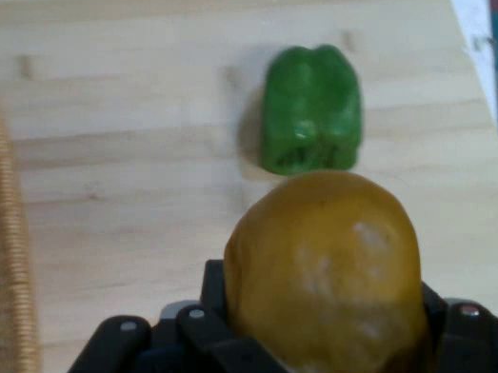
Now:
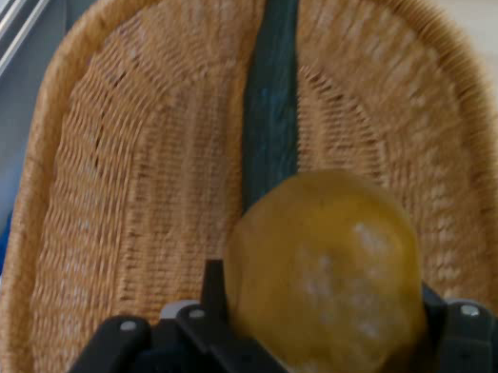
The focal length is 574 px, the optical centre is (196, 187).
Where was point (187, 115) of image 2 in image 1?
out of view
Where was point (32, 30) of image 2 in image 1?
out of view
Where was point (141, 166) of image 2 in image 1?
out of view
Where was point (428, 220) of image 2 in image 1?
out of view
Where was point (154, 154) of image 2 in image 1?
out of view
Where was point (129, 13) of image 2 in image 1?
out of view
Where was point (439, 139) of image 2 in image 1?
out of view
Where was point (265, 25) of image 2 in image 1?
out of view
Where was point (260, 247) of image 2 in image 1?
moved
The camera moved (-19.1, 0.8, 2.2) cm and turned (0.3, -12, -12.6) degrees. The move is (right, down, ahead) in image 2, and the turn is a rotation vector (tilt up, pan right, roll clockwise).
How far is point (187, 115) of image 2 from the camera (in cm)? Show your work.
Match in image 1: out of view, so can't triangulate
Estimated depth ≈ 40.4 cm
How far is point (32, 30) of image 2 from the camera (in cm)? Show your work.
Match in image 1: out of view, so can't triangulate
Estimated depth ≈ 54.7 cm
